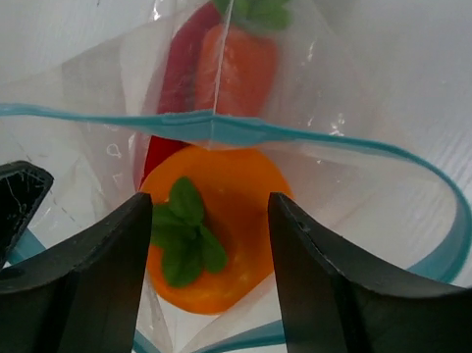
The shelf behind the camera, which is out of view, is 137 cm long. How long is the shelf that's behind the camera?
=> 137 cm
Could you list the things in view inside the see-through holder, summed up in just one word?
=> Produce
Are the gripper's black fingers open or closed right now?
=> Open, with a gap between them
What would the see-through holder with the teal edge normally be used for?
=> It is used to hold and store things while keeping them visible.
